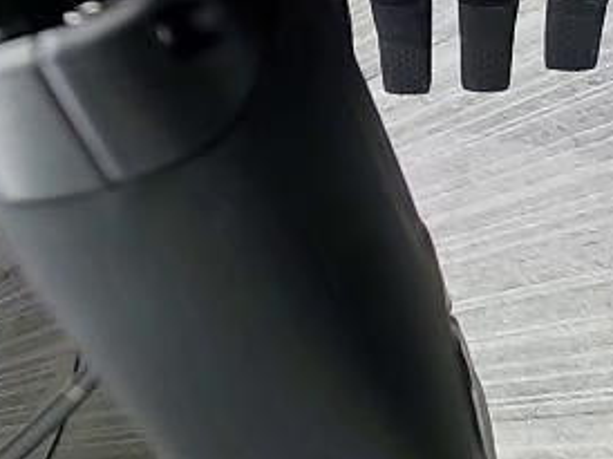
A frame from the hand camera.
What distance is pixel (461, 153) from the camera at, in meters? 0.829
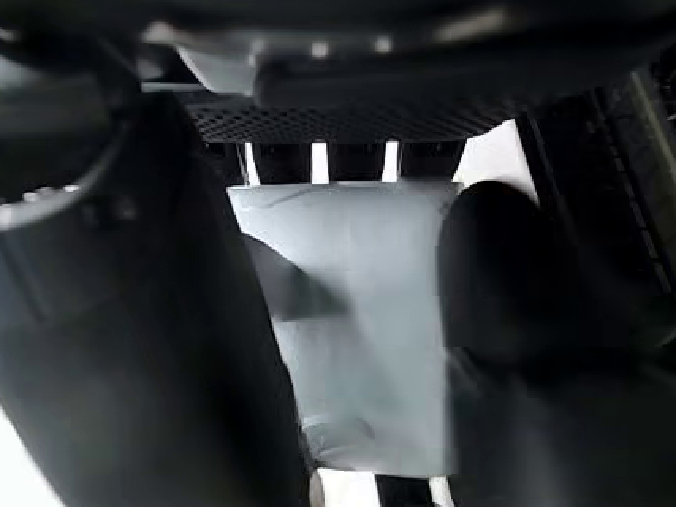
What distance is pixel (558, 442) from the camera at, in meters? 0.068
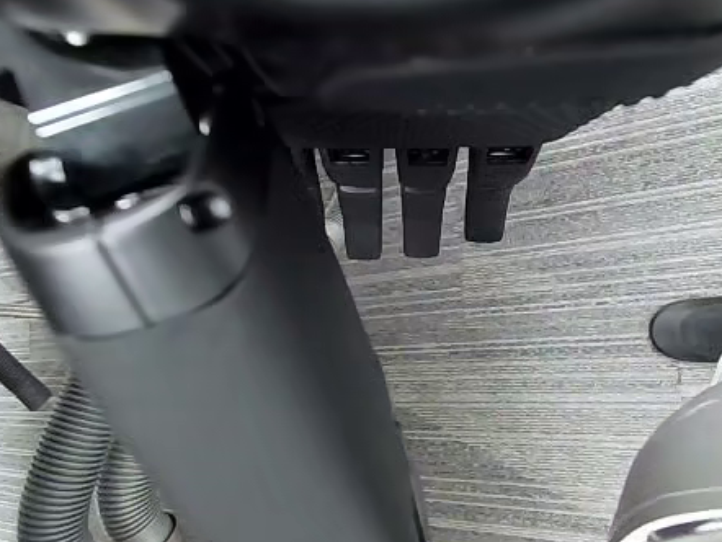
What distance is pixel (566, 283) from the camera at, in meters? 0.571
